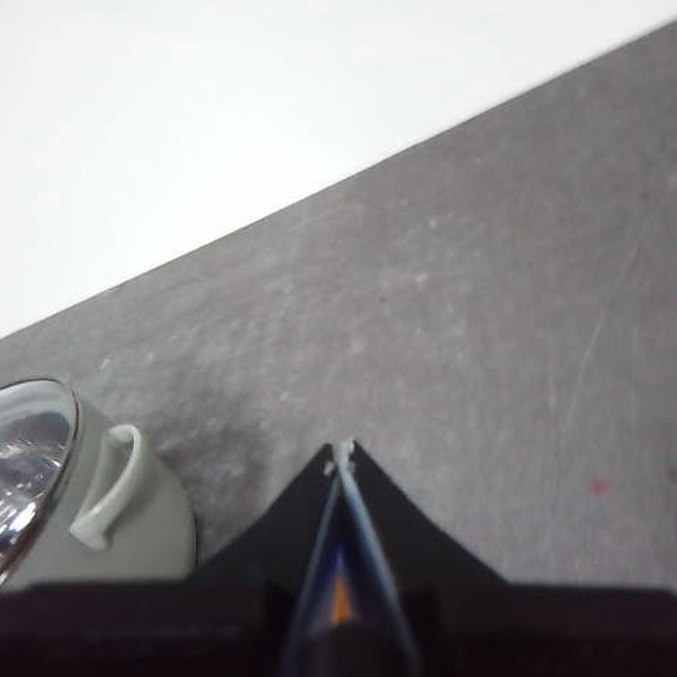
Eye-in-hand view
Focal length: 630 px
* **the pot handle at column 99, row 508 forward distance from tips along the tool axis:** 16.9 cm
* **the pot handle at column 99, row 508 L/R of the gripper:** left
